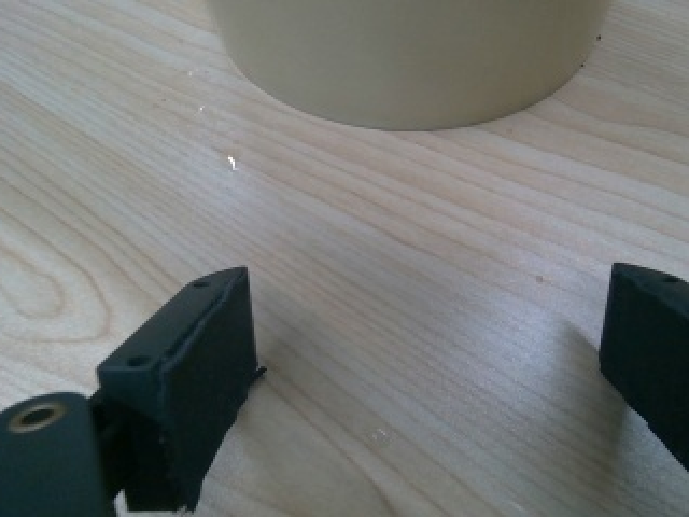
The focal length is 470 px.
Operator: The beige pot at (408, 54) is it farther from camera than the surface at (141, 35)?
Robot: Nope
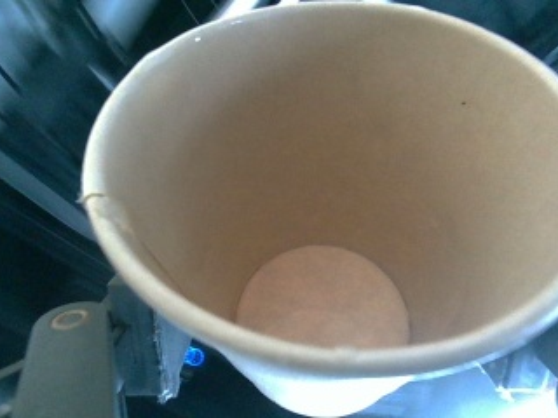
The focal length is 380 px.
Operator: The surface at (462, 204) is it farther from camera than the surface at (543, 133)?
Robot: Yep
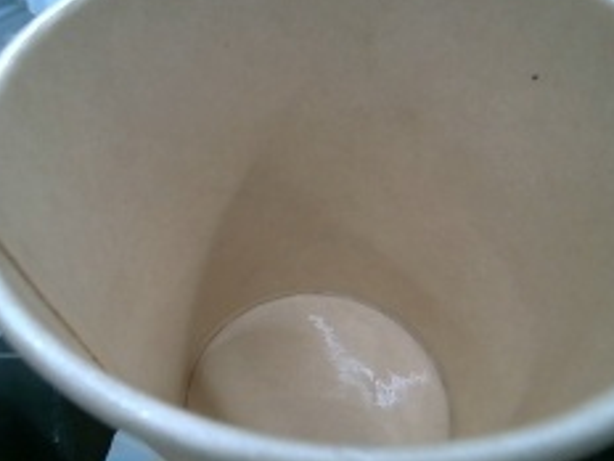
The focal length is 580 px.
Operator: The surface at (183, 49) is it farther from camera than the surface at (414, 213)?
Robot: Nope
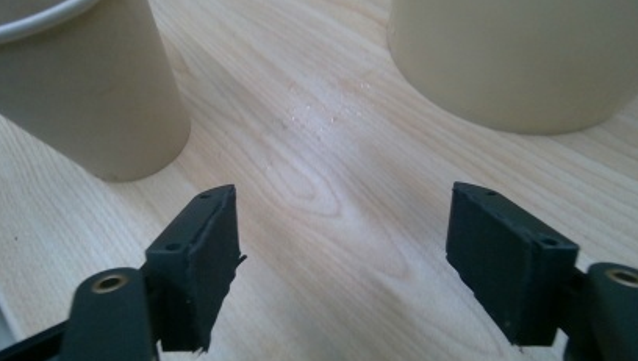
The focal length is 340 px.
Operator: The surface at (333, 53) is it farther from camera than the bigger beige container at (524, 57)?
Robot: Yep
